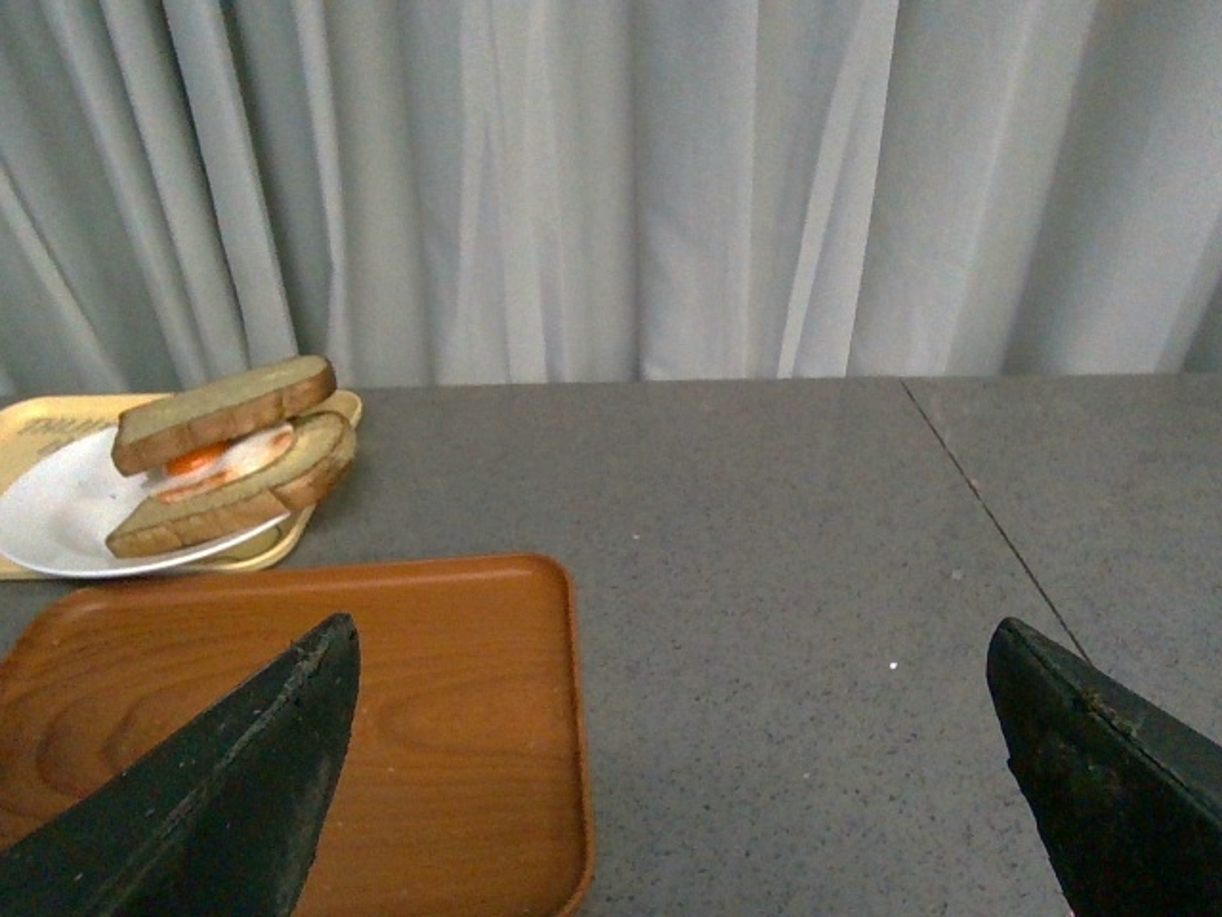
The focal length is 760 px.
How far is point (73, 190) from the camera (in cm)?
60.1
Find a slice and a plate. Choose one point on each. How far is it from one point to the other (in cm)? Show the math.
Slice: at (308, 472), depth: about 47.1 cm
Plate: at (62, 511), depth: about 52.6 cm
Offset in the image plane: about 19.8 cm
Depth offset = 52.6 - 47.1 = 5.5 cm
Total distance = sqrt(offset in the image plane^2 + depth offset^2) = sqrt(19.8^2 + 5.5^2) = 20.5 cm
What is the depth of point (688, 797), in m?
0.34
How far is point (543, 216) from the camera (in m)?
0.60
